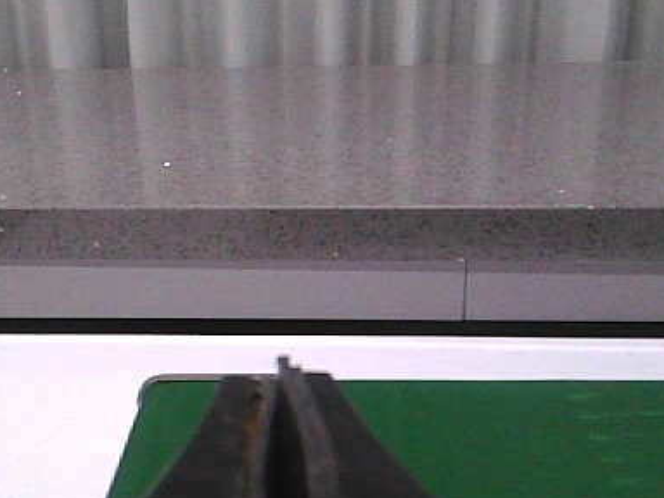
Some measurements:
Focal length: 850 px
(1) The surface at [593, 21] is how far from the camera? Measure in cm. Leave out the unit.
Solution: 115.1
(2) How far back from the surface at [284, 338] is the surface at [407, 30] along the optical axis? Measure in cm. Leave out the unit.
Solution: 54.3
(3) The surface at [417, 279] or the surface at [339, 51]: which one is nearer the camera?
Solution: surface at [417, 279]
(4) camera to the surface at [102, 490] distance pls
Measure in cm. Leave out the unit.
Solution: 43.8
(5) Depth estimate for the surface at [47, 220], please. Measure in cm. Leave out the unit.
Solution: 58.1
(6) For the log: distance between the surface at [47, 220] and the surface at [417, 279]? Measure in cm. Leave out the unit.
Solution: 26.2
